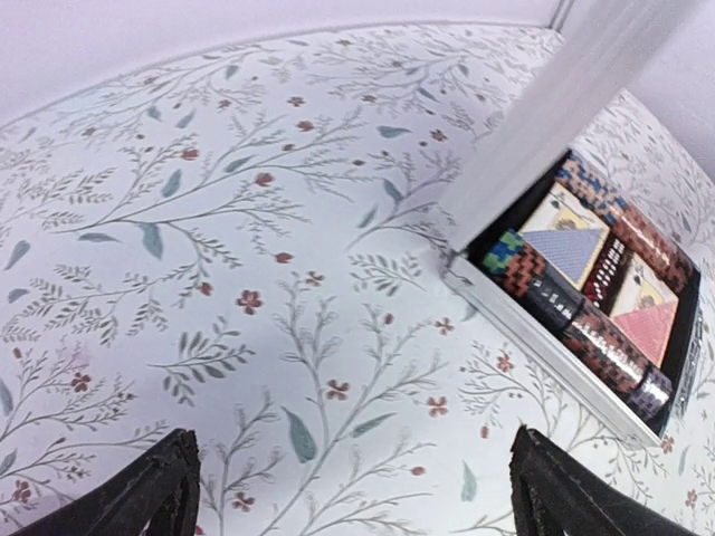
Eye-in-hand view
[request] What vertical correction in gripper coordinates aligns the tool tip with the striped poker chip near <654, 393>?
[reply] Move 3.0 in down.
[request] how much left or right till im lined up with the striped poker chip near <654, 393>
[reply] Approximately 8.0 in right.
